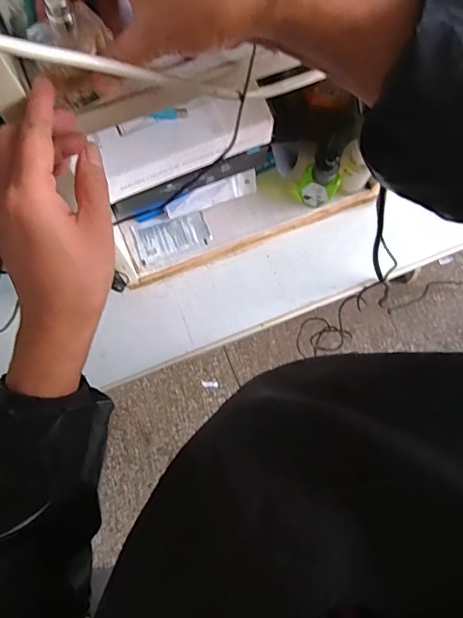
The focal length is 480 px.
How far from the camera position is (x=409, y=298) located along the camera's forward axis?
1.417 meters

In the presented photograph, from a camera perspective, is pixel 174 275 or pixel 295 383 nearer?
pixel 295 383

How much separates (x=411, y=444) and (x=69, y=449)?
185 mm

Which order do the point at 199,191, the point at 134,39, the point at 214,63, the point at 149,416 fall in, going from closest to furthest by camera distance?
the point at 134,39 < the point at 214,63 < the point at 199,191 < the point at 149,416

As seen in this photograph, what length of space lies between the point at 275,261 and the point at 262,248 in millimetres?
26

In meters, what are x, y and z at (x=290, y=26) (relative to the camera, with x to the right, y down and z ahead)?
(0.029, -0.136, 0.231)

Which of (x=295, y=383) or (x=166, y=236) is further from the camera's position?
(x=166, y=236)

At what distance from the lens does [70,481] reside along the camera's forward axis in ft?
0.919

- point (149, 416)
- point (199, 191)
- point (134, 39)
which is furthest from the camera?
point (149, 416)

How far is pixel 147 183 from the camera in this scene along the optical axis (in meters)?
0.531

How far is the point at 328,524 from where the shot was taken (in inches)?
7.84

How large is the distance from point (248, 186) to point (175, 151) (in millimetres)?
160

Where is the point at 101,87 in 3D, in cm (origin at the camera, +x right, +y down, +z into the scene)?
(-7.6, -13.0, 28.1)

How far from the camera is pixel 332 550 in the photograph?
19.1 centimetres

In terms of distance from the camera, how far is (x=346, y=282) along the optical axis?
2.177 ft

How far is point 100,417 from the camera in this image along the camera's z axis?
0.290 m

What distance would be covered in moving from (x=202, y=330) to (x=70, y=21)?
43.5 centimetres

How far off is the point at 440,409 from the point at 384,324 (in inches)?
48.63

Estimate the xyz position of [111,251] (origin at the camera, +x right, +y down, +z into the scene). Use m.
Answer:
(-0.071, -0.034, 0.282)

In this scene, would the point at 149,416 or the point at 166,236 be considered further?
the point at 149,416

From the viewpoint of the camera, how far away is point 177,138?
20.40 inches

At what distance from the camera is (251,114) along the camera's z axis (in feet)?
1.709

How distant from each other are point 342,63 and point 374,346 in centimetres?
123.6
